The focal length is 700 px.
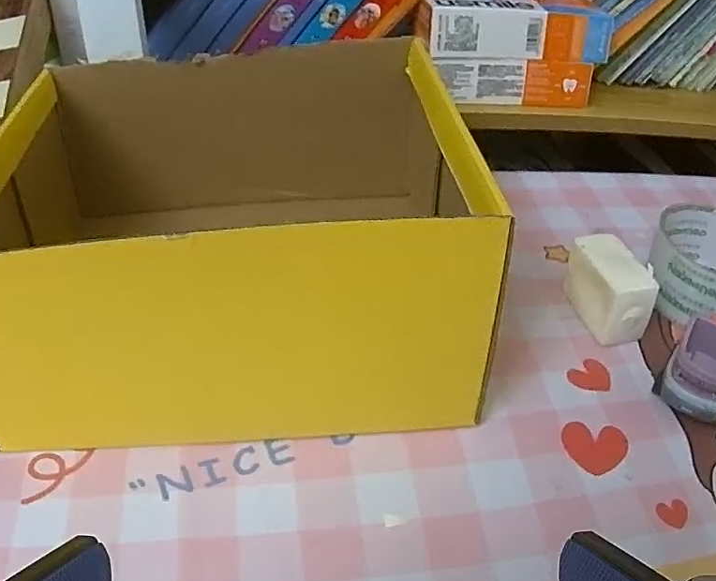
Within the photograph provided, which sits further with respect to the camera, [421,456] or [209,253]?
[421,456]

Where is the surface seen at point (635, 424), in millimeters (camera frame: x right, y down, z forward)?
(141, 65, 331)

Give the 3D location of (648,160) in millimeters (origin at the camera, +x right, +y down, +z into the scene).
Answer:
(310, -145, 699)

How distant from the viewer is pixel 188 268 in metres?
0.258

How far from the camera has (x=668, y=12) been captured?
21.50 inches

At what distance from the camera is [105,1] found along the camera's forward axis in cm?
41.1

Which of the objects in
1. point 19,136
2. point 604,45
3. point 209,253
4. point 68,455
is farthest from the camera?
point 604,45

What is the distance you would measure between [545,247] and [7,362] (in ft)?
1.085

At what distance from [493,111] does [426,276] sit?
0.966ft

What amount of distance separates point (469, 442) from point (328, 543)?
8.5 centimetres

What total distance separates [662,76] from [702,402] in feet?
1.234

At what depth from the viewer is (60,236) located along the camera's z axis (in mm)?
421

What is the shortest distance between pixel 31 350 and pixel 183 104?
215 millimetres

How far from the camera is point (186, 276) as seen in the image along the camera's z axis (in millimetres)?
260

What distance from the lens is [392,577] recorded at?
0.267 m

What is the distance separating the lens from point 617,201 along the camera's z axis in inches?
19.67

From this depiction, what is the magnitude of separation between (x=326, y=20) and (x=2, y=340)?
1.218 ft

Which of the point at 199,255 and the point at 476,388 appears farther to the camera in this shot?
the point at 476,388

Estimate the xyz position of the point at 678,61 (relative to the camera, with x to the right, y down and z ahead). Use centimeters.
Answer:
(29.1, -21.5, 56.9)

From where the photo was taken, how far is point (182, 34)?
52.3 centimetres

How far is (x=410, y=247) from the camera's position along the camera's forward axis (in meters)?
0.260

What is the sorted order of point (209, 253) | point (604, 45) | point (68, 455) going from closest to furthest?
1. point (209, 253)
2. point (68, 455)
3. point (604, 45)

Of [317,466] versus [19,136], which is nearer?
[317,466]
